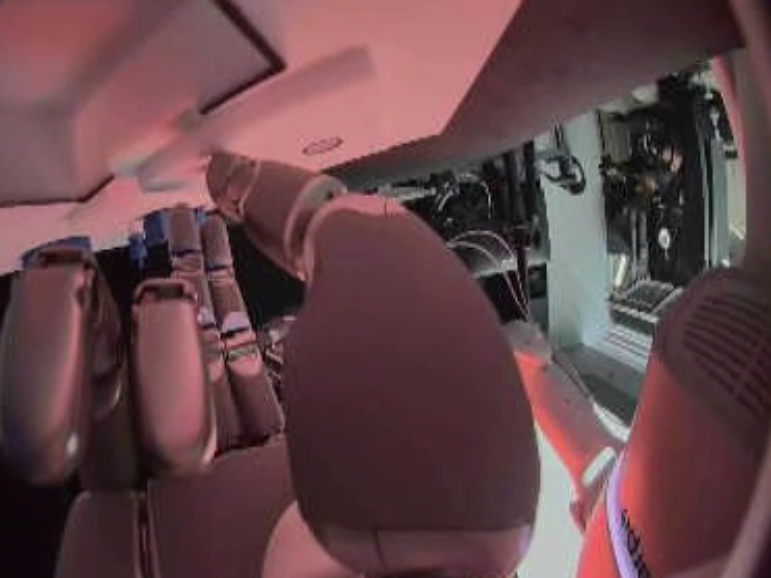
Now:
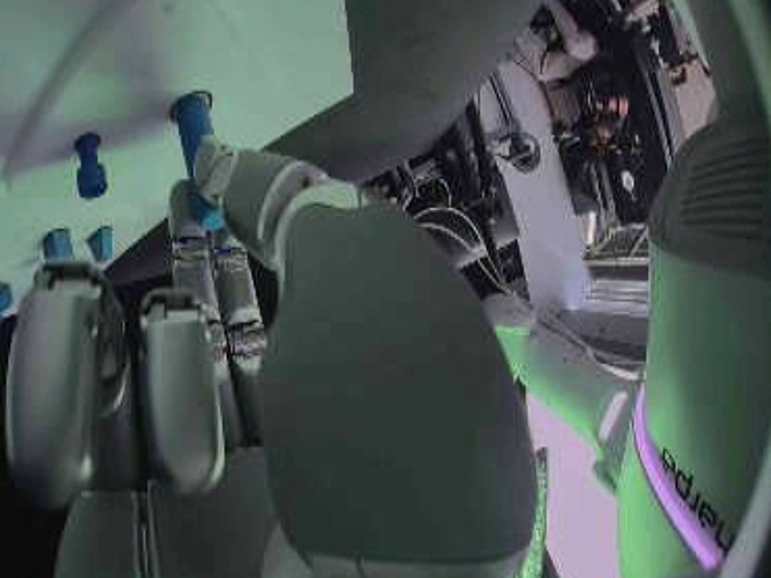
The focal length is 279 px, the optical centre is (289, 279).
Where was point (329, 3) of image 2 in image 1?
[459, 91]
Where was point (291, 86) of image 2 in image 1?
[400, 130]
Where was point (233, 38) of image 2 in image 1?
[380, 106]
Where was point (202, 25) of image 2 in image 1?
[365, 100]
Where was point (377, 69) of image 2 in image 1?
[467, 120]
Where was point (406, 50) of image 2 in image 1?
[496, 111]
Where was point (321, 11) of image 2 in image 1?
[450, 95]
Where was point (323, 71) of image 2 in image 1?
[428, 123]
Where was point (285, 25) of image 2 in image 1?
[420, 100]
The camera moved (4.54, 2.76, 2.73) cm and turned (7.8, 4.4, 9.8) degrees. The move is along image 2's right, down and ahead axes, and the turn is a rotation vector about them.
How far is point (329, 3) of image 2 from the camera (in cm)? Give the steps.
In image 1: (459, 91)
Lens distortion: too large to triangulate
Estimated depth ≈ 10.1 cm
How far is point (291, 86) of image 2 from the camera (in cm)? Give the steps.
In image 1: (400, 130)
Lens distortion: too large to triangulate
Estimated depth ≈ 15.2 cm
